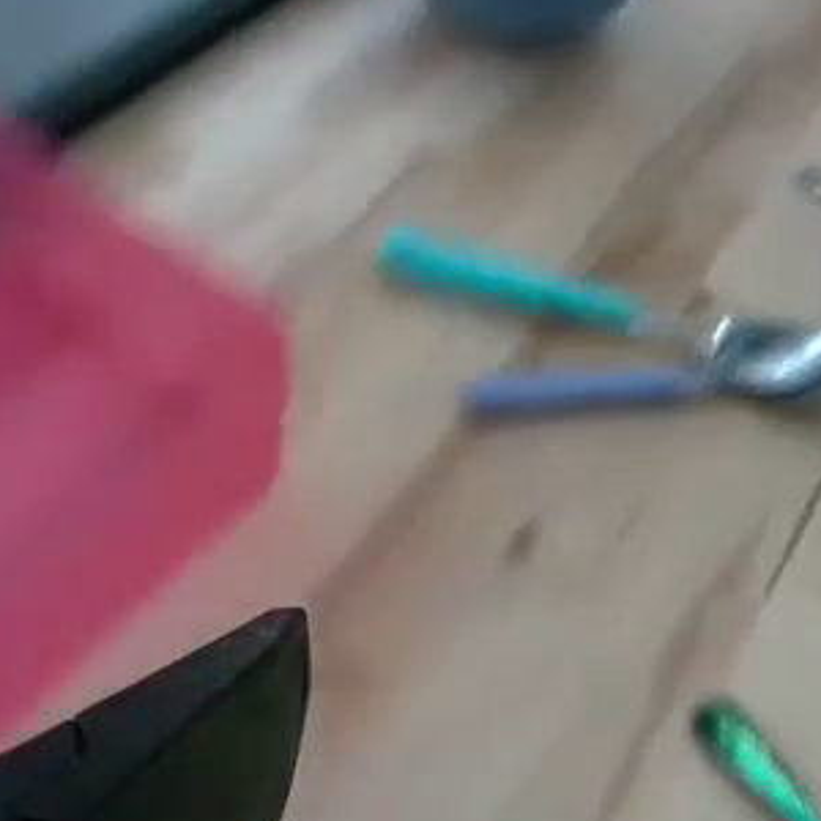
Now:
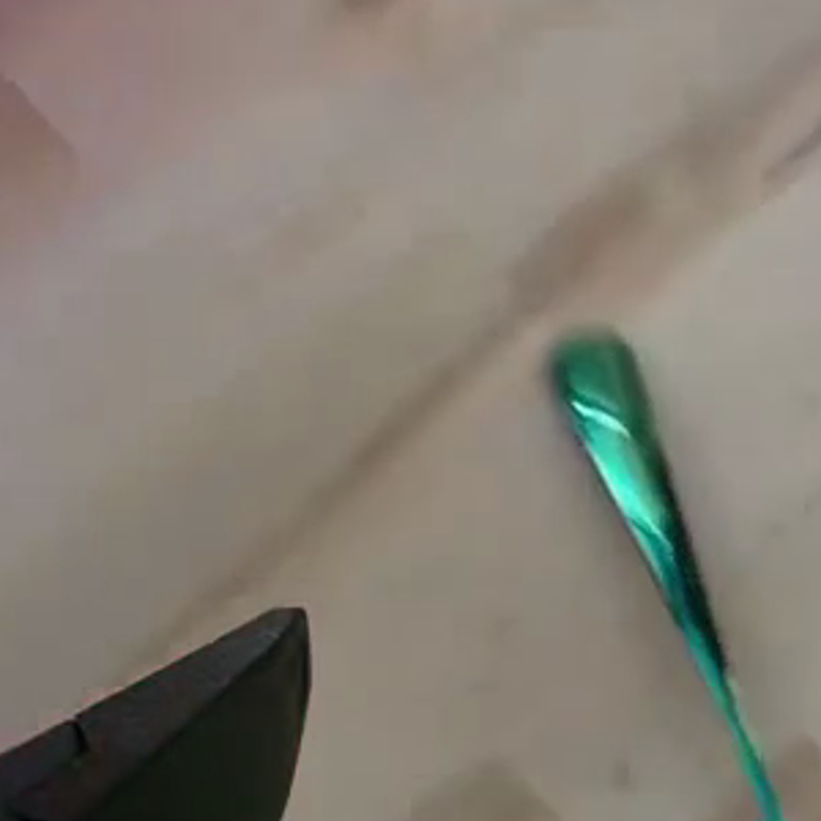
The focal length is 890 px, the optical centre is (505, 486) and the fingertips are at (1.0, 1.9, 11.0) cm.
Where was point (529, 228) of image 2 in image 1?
[652, 648]
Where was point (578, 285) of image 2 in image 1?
[687, 675]
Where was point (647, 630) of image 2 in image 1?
out of view
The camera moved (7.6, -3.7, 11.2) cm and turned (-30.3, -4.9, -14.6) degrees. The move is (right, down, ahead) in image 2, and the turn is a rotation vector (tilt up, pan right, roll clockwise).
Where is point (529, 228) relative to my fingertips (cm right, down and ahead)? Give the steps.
In image 1: (652, 648)
Lens distortion: small
Without the rotation = (652, 648) rotated by (30.3, 4.9, 14.6) degrees = (754, 212)
Parallax in x = 754 − 529 = 225 px
Pixels from centre = 754 − 505 = 249 px
Depth = (focal length × move right − pixels from centre × move ahead) / parallax = (890 × 7.6 − 249 × 11.2) / 225 = (6764 − 2788.8) / 225 = 3975.2 / 225 = 17.7 cm
Right of the camera = (x − centre x) × depth / focal length = (529 − 505) × 17.7 / 890 = 0.5 cm
Down from the camera = (y − centre y) × depth / focal length = (228 − 486) × 17.7 / 890 = -5.1 cm
Offset = (right, down, depth) − fingertips = (0.5, -5.1, 17.7) − (1.0, 1.9, 11.0) = (-0.5, -7.0, 6.7) cm
If I closed now, would that point be between the fingertips? no
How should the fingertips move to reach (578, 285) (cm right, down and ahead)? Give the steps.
In image 1: (687, 675)
Lens distortion: small
Without the rotation = (687, 675) rotated by (30.3, 4.9, 14.6) degrees = (779, 249)
Parallax in x = 779 − 578 = 201 px
Pixels from centre = 779 − 505 = 274 px
Depth = (focal length × move right − pixels from centre × move ahead) / parallax = (890 × 7.6 − 274 × 11.2) / 201 = (6764 − 3068.8) / 201 = 3695.2 / 201 = 18.4 cm
Right of the camera = (x − centre x) × depth / focal length = (578 − 505) × 18.4 / 890 = 1.5 cm
Down from the camera = (y − centre y) × depth / focal length = (285 − 486) × 18.4 / 890 = -4.2 cm
Offset = (right, down, depth) − fingertips = (1.5, -4.2, 18.4) − (1.0, 1.9, 11.0) = (0.5, -6.1, 7.4) cm
If I closed now, would that point be between the fingertips? no
